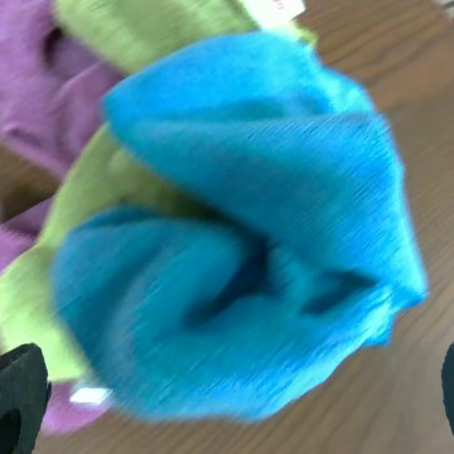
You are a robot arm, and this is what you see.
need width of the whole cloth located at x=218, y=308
Just about 139 millimetres.
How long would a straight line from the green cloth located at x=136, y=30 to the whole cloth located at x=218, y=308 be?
I get 142 millimetres.
